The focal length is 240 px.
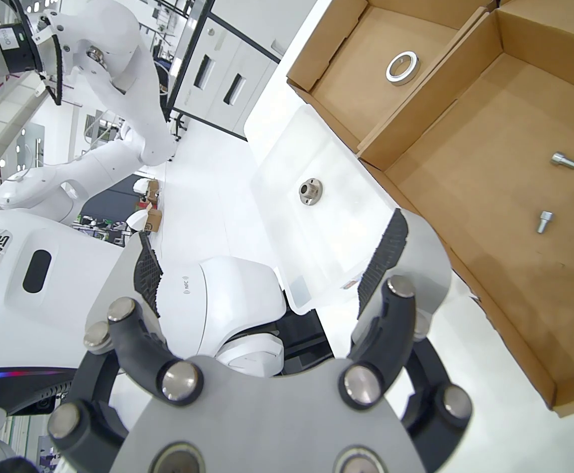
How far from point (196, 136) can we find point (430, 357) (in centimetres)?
442.4

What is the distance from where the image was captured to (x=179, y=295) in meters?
0.446

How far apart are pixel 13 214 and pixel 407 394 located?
24.28 inches

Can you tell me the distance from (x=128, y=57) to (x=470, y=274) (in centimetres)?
52.8

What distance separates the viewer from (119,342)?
68 millimetres

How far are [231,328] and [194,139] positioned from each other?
417.3cm

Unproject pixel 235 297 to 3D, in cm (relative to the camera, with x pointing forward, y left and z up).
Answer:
(48.9, 10.9, -12.3)

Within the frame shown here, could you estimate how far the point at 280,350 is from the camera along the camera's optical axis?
1.678 ft

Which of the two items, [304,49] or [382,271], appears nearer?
[382,271]

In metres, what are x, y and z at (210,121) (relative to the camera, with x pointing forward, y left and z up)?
(0.965, 0.333, 0.488)

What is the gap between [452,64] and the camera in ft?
0.864

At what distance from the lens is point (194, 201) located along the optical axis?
3.409m

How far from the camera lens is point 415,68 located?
34.5cm

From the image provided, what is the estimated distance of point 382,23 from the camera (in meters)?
0.409

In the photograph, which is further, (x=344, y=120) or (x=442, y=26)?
(x=344, y=120)

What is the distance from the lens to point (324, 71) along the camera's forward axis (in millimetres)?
511

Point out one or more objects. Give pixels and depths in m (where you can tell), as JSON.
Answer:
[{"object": "flat ring", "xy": [403, 69]}, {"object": "flanged bushing", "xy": [310, 191], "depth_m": 0.466}]

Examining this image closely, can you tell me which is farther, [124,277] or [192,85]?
[192,85]
